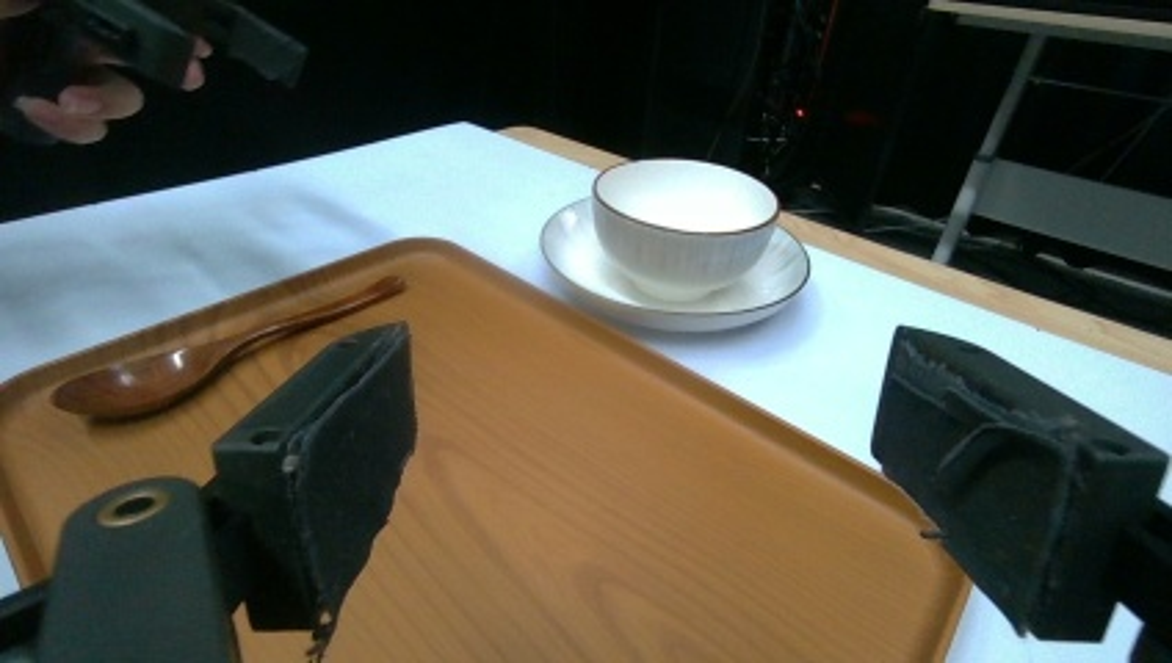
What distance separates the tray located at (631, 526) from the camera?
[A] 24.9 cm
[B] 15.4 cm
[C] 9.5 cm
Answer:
A
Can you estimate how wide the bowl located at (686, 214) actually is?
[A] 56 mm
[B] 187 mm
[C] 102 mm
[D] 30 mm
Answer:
C
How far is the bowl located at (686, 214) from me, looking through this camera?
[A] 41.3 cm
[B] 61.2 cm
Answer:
A
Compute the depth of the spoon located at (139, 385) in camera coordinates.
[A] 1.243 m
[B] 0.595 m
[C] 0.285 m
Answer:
C
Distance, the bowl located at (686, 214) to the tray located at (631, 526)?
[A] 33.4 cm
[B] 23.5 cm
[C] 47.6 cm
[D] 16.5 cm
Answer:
B
